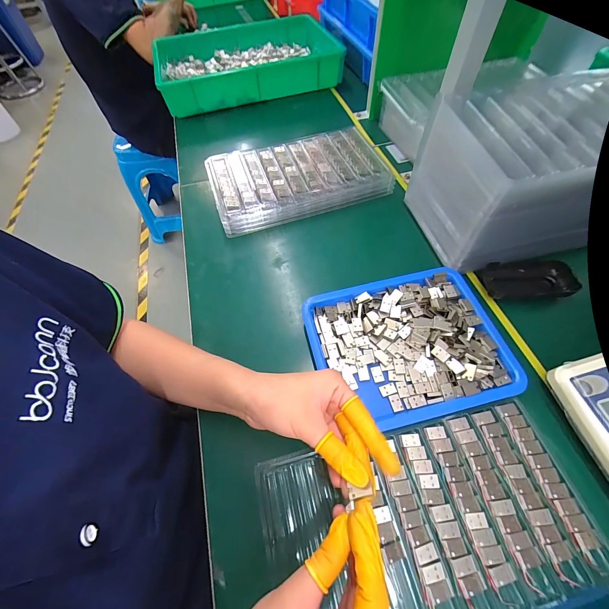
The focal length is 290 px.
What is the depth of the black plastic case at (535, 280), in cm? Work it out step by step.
Opposite edges: (481, 284), (574, 275)
True size ≈ 12.5 cm
Size in the image = √((574 - 481)² + (284 - 275)²) = 93 px
Distance = focal length × true size / size in the image = 290 × 12.5 / 93 = 39.0 cm
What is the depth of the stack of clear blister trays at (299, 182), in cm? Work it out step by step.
Opposite edges: (215, 203), (380, 158)
True size ≈ 30.5 cm
Size in the image = √((380 - 215)² + (203 - 158)²) = 171 px
Distance = focal length × true size / size in the image = 290 × 30.5 / 171 = 51.7 cm
